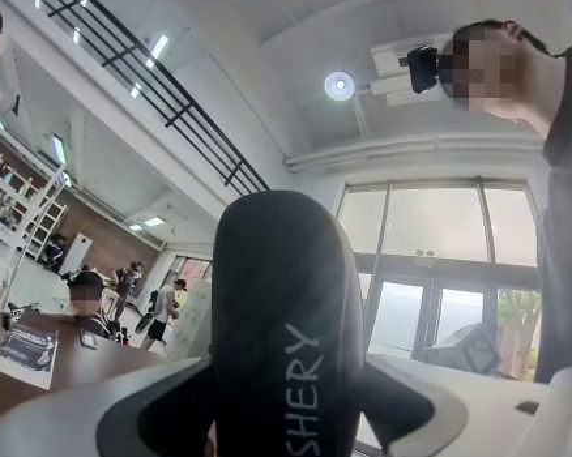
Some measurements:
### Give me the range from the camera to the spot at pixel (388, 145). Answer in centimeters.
Maybe 338.6 cm.

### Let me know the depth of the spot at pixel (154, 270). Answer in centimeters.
570.1 cm from the camera.

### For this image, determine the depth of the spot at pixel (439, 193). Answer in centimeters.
303.1 cm.

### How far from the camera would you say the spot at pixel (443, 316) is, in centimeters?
Maybe 191.6 cm.

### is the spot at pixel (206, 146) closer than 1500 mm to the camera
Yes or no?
no

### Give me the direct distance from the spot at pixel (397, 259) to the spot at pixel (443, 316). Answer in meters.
About 1.019 m, straight-line.

